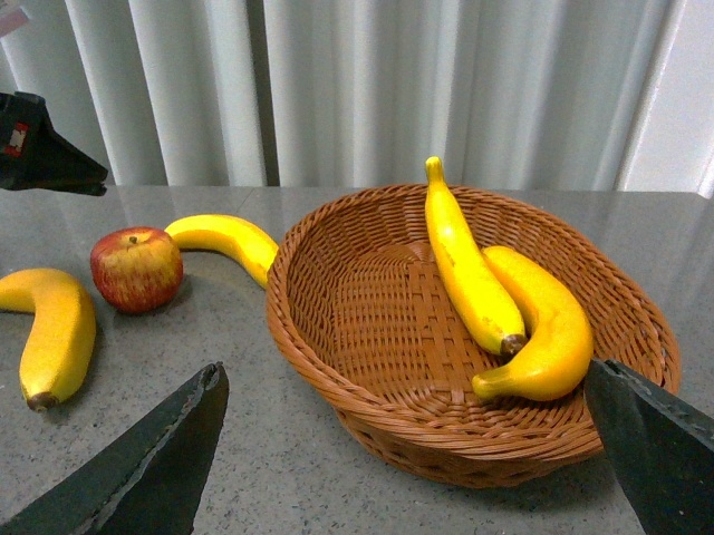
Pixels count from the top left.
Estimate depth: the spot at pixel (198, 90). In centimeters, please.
The spot at pixel (198, 90) has a depth from the camera of 64.0 cm.
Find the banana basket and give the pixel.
(335, 336)
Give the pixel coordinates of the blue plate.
The camera can't see the blue plate from here.
